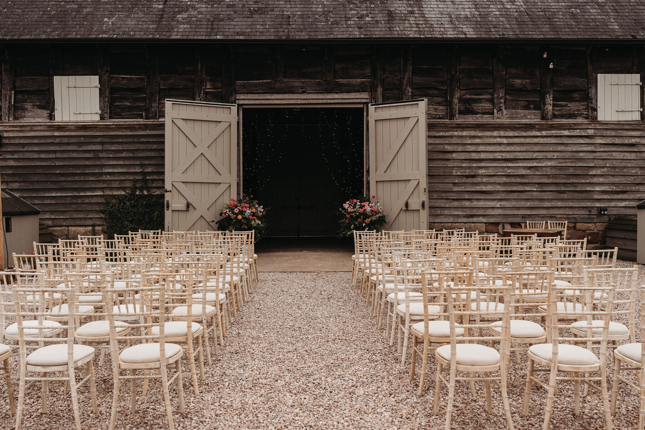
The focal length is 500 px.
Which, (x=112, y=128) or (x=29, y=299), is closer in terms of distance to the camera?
(x=29, y=299)

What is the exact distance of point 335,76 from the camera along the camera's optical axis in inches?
422

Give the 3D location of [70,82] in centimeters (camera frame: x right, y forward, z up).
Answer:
(-532, 1037, 279)

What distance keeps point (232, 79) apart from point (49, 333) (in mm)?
7945

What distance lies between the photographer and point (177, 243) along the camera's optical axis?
21.9ft

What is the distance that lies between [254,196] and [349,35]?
6.67m

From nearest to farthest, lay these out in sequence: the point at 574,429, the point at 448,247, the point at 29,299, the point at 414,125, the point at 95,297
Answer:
the point at 574,429 → the point at 95,297 → the point at 29,299 → the point at 448,247 → the point at 414,125

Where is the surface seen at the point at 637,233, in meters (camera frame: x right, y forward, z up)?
(6.13, 9.88, -0.37)

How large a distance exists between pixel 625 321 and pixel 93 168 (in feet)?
32.1

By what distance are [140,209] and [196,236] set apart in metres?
2.64

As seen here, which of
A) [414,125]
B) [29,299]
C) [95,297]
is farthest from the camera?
[414,125]

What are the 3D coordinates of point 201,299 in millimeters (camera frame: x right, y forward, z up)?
(-1158, 4692, -810)

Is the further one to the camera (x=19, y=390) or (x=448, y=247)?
(x=448, y=247)

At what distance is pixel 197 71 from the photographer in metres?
10.6

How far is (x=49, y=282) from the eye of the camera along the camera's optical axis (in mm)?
3961

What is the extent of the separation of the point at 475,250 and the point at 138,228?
7.28 m

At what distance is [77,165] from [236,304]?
6.19m

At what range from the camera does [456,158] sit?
10.8m

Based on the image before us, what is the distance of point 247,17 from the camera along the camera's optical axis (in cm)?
1055

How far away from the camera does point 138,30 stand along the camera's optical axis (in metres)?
10.0

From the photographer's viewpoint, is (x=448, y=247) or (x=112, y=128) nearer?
(x=448, y=247)

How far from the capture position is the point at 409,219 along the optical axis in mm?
9950

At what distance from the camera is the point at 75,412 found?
2891 mm
